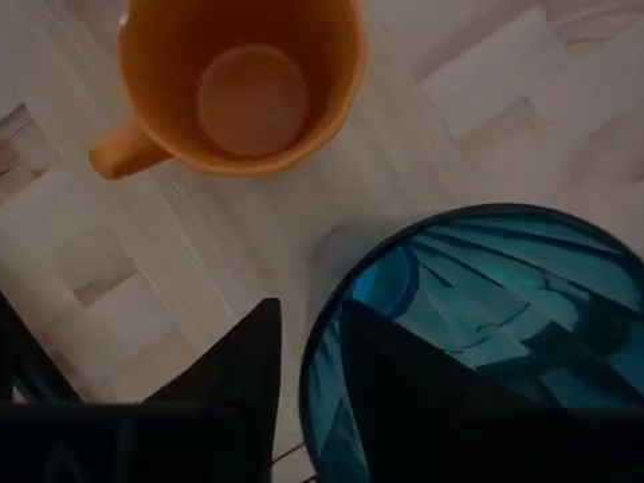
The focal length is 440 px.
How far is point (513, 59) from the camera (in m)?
0.290
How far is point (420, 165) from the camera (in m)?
0.256
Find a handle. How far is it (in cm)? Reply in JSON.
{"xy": [125, 153], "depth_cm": 17.2}
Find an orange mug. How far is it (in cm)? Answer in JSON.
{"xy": [242, 67], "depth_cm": 23.8}
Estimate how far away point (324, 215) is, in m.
0.260
